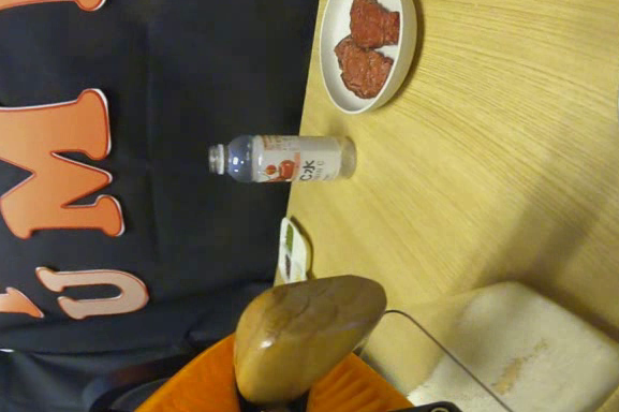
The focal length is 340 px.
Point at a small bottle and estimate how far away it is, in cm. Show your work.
Location: (259, 158)
Edges: (208, 158), (355, 158)
Apparent span = 355 - 208 = 147 px
Physical span ≈ 18.9 cm
Depth = focal length · physical span / apparent span = 340 · 18.9 / 147 = 43.7 cm
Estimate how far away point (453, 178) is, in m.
0.283
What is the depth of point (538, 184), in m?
0.190
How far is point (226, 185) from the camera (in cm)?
75.2
